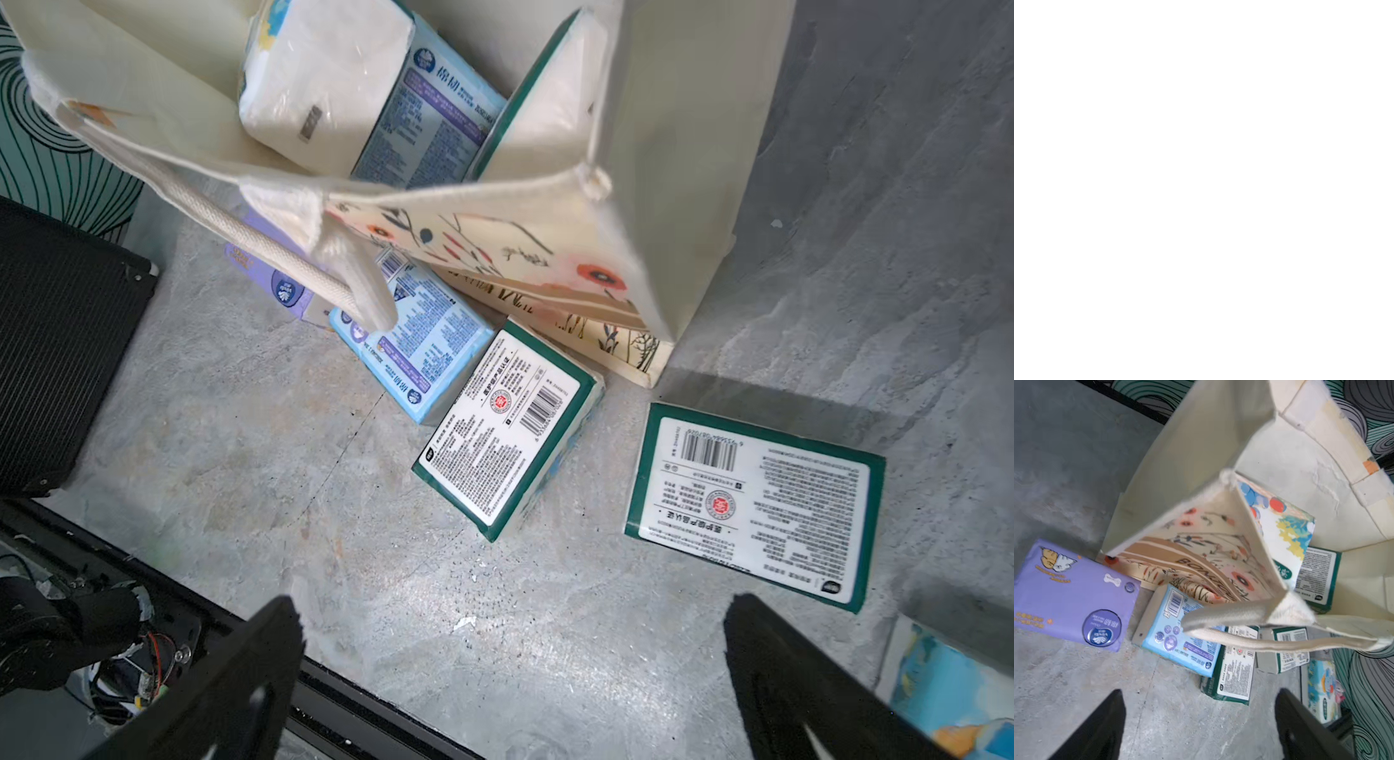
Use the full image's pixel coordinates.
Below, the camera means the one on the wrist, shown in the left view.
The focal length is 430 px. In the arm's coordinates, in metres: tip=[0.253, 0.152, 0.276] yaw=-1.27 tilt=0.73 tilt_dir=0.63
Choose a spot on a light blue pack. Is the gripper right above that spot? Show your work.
Light blue pack: at (418, 335)
Going straight down, the gripper lands at: (597, 519)
Gap right in the picture ≈ -0.141 m
Gap up in the picture ≈ 0.141 m
Picture right, in the arm's axes = (cos(yaw), sin(yaw)) = (cos(-1.27), sin(-1.27)) = (0.296, -0.955)
Picture up, in the arm's axes = (-sin(yaw), cos(yaw)) = (0.955, 0.296)
Move = gap right × picture right + gap up × picture up = -0.141 × (0.296, -0.955) + 0.141 × (0.955, 0.296) = (0.093, 0.176) m
New position = tip + move = (0.253, 0.152) + (0.093, 0.176) = (0.346, 0.328) m
Length of the move = √(0.093² + 0.176²) = 0.199 m
Lined up (within 0.02 m)? 0.199 ≥ 0.02, so no
